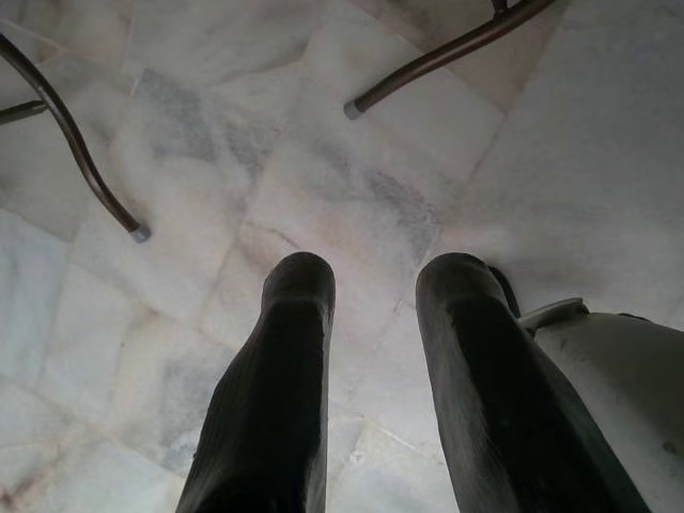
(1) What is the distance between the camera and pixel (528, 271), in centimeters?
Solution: About 61.7 cm.
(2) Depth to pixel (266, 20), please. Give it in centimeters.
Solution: Somewhere near 68.2 cm.
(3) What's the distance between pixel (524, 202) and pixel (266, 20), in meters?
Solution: 0.470 m or so.
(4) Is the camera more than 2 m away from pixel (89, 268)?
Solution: no
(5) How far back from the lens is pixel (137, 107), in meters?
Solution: It's roughly 0.733 m from the lens.
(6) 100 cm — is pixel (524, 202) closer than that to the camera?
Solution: yes
